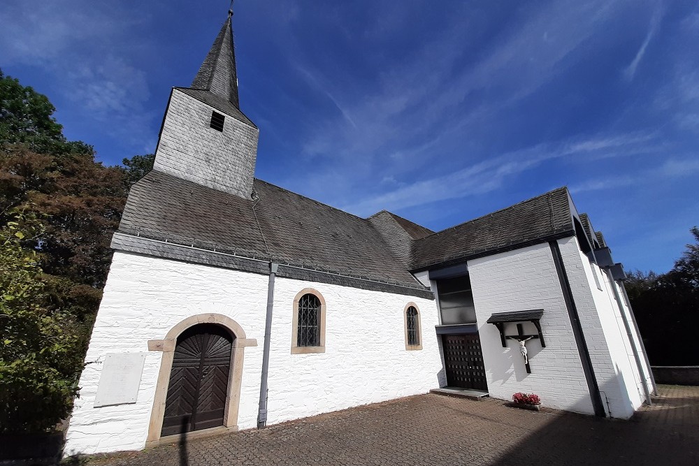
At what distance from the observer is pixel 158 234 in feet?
22.0

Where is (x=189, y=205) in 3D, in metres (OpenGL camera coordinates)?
(-4.74, 0.83, -8.52)

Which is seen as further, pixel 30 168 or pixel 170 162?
pixel 30 168

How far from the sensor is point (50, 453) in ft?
15.5

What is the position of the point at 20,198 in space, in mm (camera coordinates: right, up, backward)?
(-15251, 1621, -13391)

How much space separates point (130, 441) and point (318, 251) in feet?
21.8

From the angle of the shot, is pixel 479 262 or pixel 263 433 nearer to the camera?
pixel 263 433

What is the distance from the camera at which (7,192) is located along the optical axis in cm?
1311

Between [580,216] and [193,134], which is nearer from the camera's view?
[193,134]

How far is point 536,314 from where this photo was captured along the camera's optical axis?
30.6ft

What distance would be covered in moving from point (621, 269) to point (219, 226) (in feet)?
55.7

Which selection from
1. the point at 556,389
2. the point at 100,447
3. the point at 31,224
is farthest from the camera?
the point at 556,389

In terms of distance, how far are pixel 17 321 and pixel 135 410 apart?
119 inches

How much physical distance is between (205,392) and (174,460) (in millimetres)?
1551

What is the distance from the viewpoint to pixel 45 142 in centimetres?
1756

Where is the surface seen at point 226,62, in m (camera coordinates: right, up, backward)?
(-5.84, 8.12, -13.75)

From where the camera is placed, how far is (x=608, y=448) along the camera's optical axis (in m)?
5.88

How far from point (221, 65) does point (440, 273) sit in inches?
544

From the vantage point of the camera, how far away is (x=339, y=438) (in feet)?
20.9

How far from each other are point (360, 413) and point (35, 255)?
8048mm

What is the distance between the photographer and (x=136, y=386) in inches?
218

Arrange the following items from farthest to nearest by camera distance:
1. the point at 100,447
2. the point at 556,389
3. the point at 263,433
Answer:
the point at 556,389 → the point at 263,433 → the point at 100,447

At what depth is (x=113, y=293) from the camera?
569 centimetres
